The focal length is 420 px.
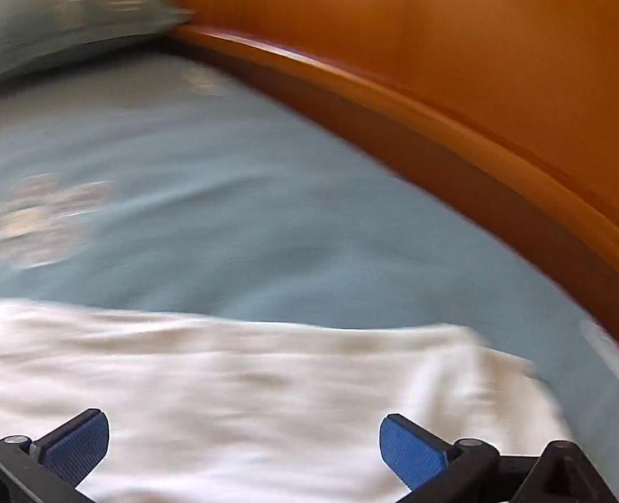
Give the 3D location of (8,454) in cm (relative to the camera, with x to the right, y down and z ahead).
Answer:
(-6.1, 4.0, 6.3)

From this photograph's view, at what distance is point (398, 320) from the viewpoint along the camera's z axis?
0.226 m

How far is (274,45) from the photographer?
1.575ft

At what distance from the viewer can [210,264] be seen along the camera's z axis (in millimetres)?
245

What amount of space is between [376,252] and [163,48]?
62.8cm

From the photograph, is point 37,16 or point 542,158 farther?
point 37,16

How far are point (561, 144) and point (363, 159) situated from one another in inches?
7.14

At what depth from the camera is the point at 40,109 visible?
0.465 m

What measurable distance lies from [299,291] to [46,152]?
12.35 inches

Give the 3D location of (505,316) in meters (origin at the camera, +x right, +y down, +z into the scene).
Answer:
(0.123, 0.035, 0.241)

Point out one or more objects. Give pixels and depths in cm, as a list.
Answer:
- blue bedspread (260, 211): 29.4 cm
- blue-grey pillow (49, 28): 52.9 cm

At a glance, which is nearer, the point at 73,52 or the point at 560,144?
the point at 560,144

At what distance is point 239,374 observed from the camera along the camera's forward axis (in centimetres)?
17.7

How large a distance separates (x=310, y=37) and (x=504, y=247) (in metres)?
0.307

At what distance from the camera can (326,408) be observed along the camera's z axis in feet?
0.553

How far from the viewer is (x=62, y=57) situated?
1.877 feet

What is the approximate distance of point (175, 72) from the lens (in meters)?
0.580

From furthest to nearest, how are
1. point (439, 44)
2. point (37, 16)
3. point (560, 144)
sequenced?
1. point (37, 16)
2. point (439, 44)
3. point (560, 144)
